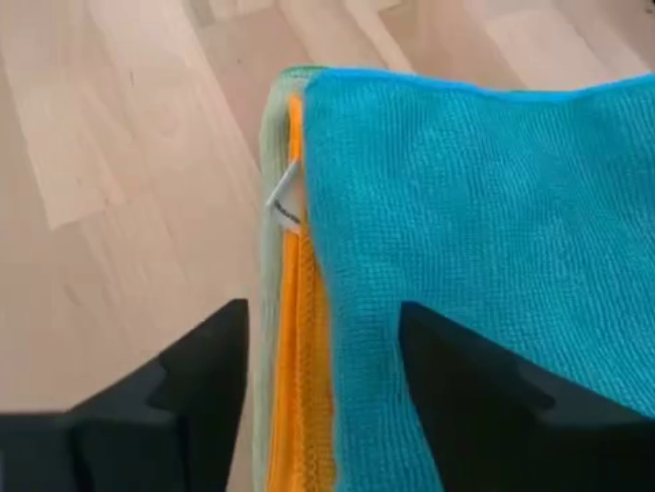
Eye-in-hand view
Say the depth of the teal towel seen at <511, 234>.
Answer:
~5.3 inches
am i right that the spot at pixel <180, 145> is further from camera than the spot at pixel <340, 305>
Answer:
Yes
For this image, determine the depth of the spot at pixel <232, 156>.
Answer:
~8.0 inches
Which is farther out, the spot at pixel <485, 133> or the spot at pixel <350, 440>?
Answer:
The spot at pixel <485, 133>
So how far away from us is the spot at pixel <57, 298> in this picture?
Answer:
~6.9 inches
Estimate the distance from the camera to the spot at pixel <485, 282>.
Answer:
~5.1 inches
